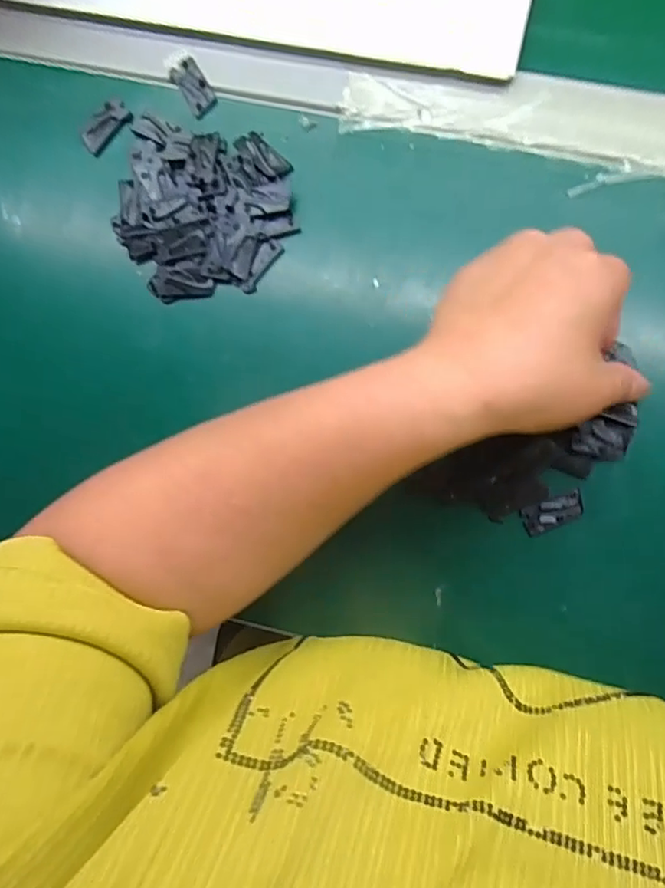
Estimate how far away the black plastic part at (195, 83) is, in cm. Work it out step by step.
Edge pixels: (175, 60), (211, 110)
Actual size ≈ 3.7 cm
Apparent size = √((211 − 175)² + (110 − 60)²) = 62 px
Focal length ≈ 590 px
Depth = focal length × actual size / apparent size = 590 × 3.7 / 62 = 35.2 cm
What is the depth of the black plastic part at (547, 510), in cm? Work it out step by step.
Edge pixels: (522, 524), (582, 500)
Actual size ≈ 3.6 cm
Apparent size = √((582 − 522)² + (524 − 500)²) = 65 px
Depth = focal length × actual size / apparent size = 590 × 3.6 / 65 = 32.7 cm
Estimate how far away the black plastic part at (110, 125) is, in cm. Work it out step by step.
Edge pixels: (124, 105), (85, 148)
Actual size ≈ 3.5 cm
Apparent size = √((124 − 85)² + (148 − 105)²) = 58 px
Depth = focal length × actual size / apparent size = 590 × 3.5 / 58 = 35.6 cm
